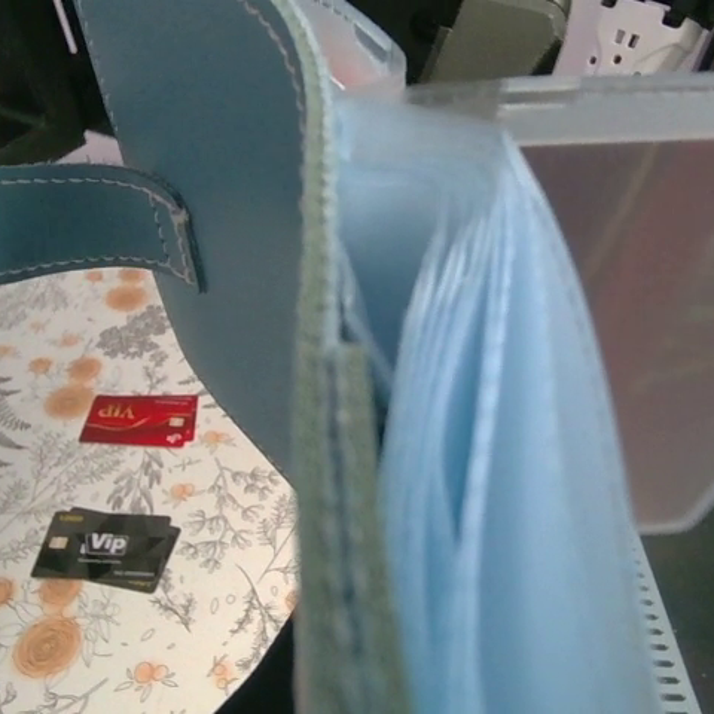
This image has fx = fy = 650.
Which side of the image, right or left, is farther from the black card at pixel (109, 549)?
right

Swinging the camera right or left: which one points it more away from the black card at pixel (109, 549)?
right

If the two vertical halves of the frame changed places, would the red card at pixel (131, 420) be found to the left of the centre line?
no

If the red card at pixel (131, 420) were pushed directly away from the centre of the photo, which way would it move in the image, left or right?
left

